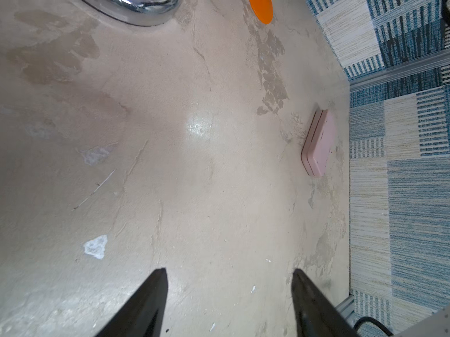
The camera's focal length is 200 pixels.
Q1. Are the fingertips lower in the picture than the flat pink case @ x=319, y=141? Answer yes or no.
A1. Yes.

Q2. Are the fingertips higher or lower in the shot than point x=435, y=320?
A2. The fingertips are higher in the shot.

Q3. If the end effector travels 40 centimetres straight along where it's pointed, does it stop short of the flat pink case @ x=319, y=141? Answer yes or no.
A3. No

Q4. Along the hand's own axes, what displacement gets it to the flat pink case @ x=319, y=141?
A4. The gripper should go 19.7 centimetres to the right, 5.4 centimetres down and 34.5 centimetres forward.

